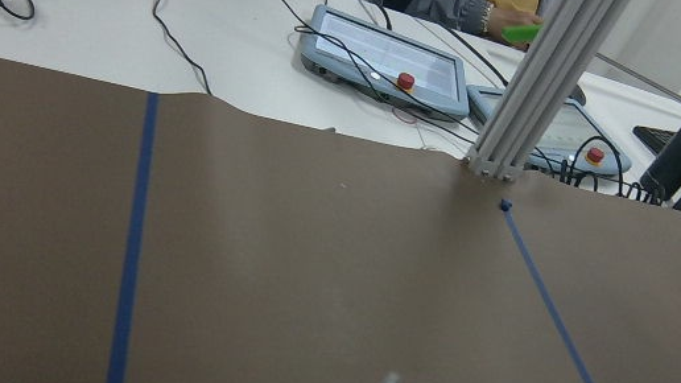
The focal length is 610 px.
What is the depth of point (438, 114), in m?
1.04
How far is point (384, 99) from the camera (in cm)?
101.5
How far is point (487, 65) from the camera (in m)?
1.29
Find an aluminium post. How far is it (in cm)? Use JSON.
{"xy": [569, 49], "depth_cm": 64.8}
